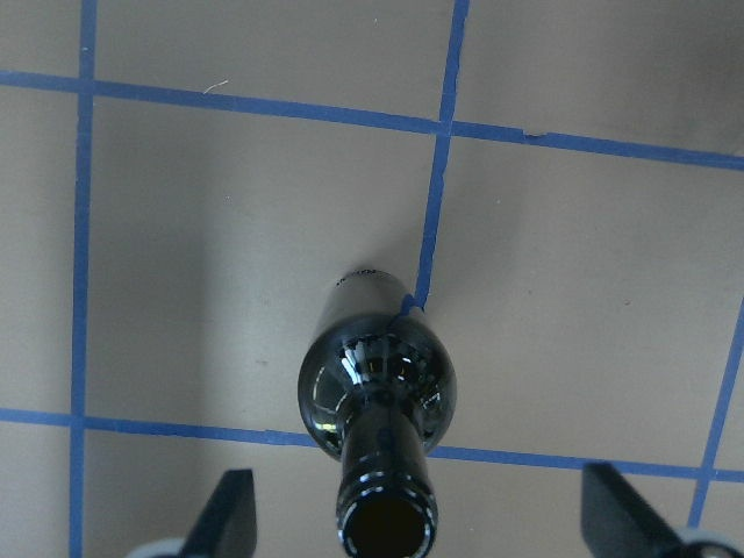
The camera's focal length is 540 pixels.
What is the Euclidean distance from the gripper fingertips to the bottle? (in millimeters) No need to be exact. Write numbers in words.
fifty-eight millimetres

